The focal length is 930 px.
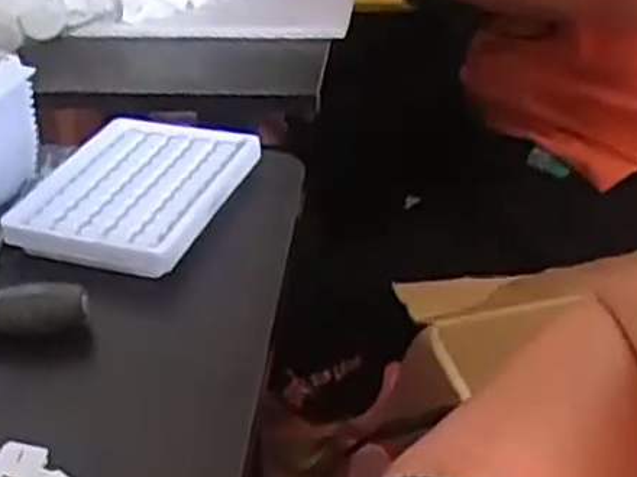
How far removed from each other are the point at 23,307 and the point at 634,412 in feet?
0.855

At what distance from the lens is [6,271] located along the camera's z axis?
47.6 cm

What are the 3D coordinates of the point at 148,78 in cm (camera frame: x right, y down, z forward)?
(-12.6, -11.8, 67.4)

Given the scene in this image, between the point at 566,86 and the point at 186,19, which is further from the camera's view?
the point at 566,86

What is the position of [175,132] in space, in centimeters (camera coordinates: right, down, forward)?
(-8.5, -6.4, 55.0)

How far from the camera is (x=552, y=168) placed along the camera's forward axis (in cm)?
87.4

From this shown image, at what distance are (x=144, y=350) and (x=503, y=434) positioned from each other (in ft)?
0.667

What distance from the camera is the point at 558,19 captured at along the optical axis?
2.547ft

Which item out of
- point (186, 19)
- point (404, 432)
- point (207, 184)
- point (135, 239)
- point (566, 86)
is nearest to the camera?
point (135, 239)

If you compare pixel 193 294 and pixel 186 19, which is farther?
pixel 186 19

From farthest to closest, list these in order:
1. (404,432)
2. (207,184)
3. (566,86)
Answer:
1. (566,86)
2. (404,432)
3. (207,184)

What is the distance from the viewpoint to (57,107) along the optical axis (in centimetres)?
64.5

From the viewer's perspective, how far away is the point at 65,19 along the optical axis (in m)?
0.688

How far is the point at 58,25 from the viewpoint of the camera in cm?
69.0

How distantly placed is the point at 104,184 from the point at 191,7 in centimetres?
28.2

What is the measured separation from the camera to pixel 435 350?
2.185 ft

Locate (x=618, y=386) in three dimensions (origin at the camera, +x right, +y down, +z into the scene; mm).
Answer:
(97, 48, 315)

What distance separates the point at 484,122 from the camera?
89.6 centimetres

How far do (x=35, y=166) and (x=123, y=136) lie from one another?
0.056 m

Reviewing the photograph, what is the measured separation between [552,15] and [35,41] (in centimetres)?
41.3

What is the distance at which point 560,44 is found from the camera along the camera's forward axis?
79.4cm

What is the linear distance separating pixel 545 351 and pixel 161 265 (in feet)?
0.632

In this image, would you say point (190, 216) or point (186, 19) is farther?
point (186, 19)
